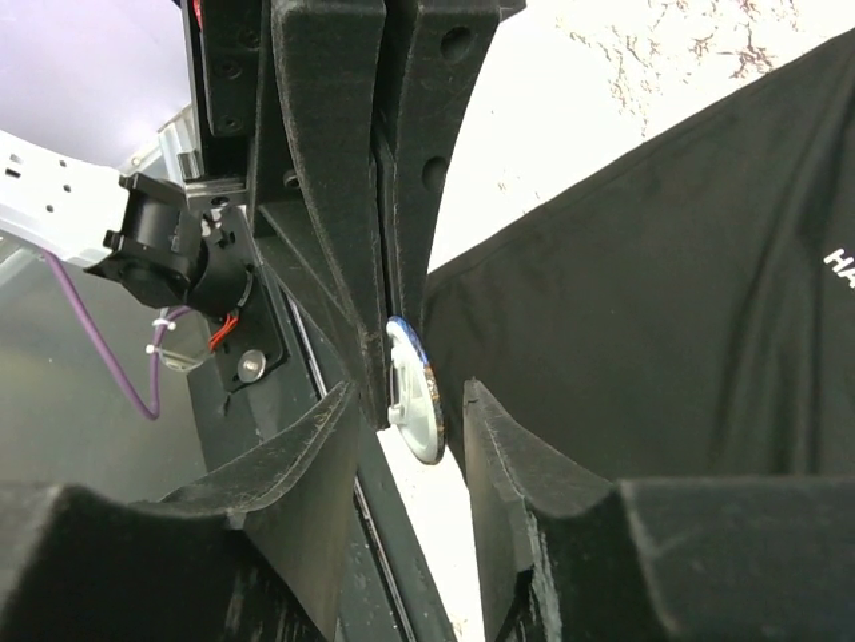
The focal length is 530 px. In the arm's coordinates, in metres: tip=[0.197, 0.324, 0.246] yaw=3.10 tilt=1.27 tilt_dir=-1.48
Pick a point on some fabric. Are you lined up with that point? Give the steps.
Fabric: at (660, 320)
Spot straight below the gripper: (409, 393)
Offset right in the image ≈ 0.079 m
Offset up in the image ≈ 0.092 m
Image right, in the arm's axes = (cos(yaw), sin(yaw)) = (cos(3.10), sin(3.10)) = (-0.999, 0.042)
Image up, in the arm's axes = (-sin(yaw), cos(yaw)) = (-0.042, -0.999)
Move = offset right * image right + offset up * image up = 0.079 * (-0.999, 0.042) + 0.092 * (-0.042, -0.999) = (-0.083, -0.089) m
Target = tip + move = (0.197, 0.324) + (-0.083, -0.089) = (0.114, 0.235) m
Length of the move = sqrt((-0.083)^2 + (-0.089)^2) = 0.122 m
Lined up (within 0.02 m)? 0.122 >= 0.02, so no
